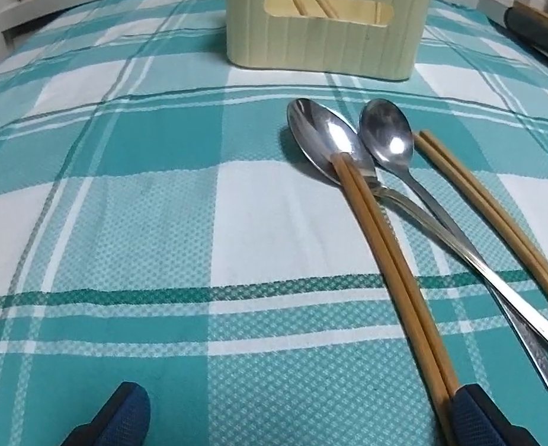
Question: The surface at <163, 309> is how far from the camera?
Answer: 13.0 centimetres.

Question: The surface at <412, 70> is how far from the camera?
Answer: 28.5 centimetres.

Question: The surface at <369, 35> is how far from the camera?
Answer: 25.5 centimetres.

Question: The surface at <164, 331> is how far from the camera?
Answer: 12.4 centimetres.

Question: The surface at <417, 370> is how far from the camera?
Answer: 11.3 centimetres.

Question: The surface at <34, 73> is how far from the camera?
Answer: 32.1 centimetres.

